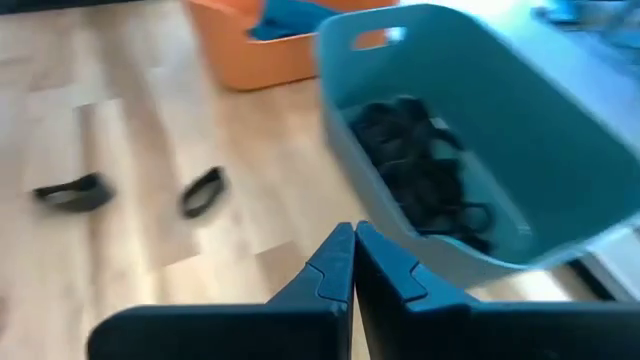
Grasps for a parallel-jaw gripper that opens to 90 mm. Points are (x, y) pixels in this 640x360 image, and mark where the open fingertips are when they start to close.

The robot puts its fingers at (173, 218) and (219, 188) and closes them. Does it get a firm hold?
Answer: No

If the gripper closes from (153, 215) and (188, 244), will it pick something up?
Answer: No

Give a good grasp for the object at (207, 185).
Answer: [[187, 183], [223, 207]]

